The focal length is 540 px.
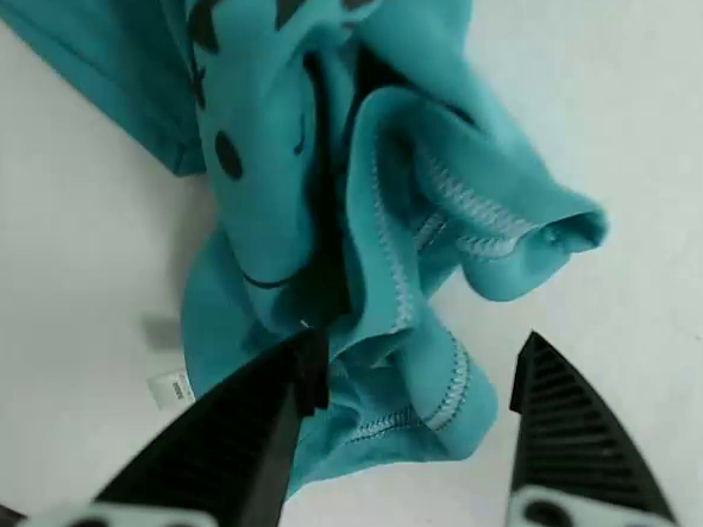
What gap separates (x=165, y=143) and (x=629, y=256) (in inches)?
5.92

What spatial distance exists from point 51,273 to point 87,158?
4.5cm

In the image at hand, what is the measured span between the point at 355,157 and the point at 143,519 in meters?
0.093

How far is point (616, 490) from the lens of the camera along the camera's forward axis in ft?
0.259

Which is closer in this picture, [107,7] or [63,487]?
[107,7]

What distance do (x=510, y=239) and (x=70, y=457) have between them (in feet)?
0.627

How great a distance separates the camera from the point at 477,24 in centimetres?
15.6

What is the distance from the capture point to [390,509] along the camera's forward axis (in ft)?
0.667

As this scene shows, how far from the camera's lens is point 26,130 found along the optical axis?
0.181m

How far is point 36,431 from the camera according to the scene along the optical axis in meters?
0.214

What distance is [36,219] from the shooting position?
0.189m

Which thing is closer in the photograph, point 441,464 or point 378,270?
point 378,270

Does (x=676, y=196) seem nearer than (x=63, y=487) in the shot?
Yes

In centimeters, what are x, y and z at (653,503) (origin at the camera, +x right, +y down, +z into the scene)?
(4.3, 3.4, 7.6)

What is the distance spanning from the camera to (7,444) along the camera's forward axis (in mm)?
218

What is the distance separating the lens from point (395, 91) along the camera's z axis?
0.129 meters

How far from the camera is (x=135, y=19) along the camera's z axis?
163 mm

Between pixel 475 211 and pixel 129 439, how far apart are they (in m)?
0.162

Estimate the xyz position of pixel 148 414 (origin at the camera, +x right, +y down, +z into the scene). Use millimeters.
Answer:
(-77, 58, 206)

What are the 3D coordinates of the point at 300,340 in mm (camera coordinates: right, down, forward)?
(-12, 18, 125)

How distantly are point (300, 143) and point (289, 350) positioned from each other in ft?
0.160
